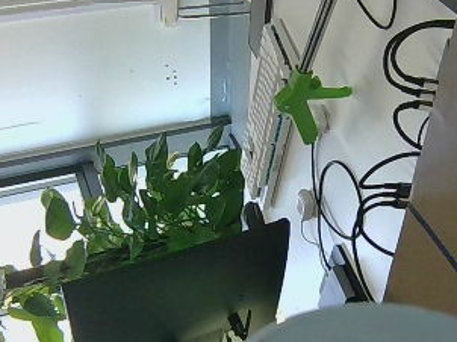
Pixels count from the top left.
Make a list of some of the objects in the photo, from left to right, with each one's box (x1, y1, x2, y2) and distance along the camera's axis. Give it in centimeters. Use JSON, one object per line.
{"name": "white keyboard", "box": [242, 20, 297, 206], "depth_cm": 133.3}
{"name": "black power adapter", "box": [318, 245, 368, 309], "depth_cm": 116.3}
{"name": "black cable", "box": [356, 194, 406, 257], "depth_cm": 95.6}

